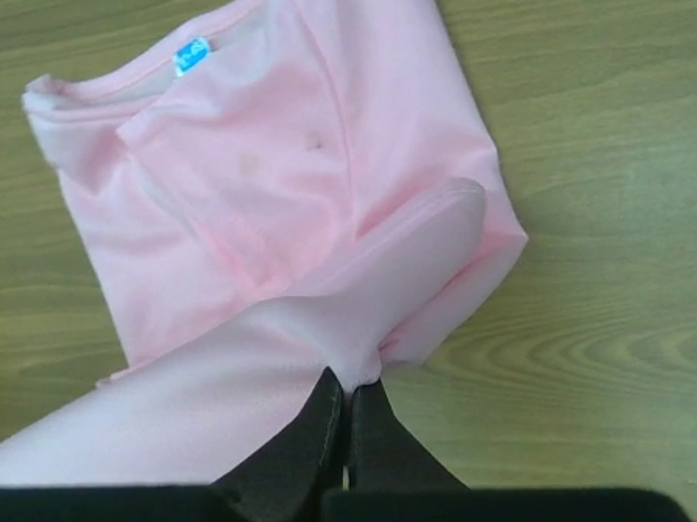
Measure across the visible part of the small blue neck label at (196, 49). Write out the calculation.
Physical size: about 2.2 cm
Endpoints: (175, 66), (208, 41)
Size in the image = sqrt((208 - 175)^2 + (66 - 41)^2) = 41 px
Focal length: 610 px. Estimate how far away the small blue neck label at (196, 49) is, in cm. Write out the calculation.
Distance = focal length * physical size / size in the image = 610 * 2.2 / 41 = 32.7 cm
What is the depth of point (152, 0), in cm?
34.4
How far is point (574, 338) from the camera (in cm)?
29.5
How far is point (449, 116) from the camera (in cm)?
29.4
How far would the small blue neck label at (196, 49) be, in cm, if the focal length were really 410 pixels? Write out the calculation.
Distance = focal length * physical size / size in the image = 410 * 2.2 / 41 = 22.0 cm
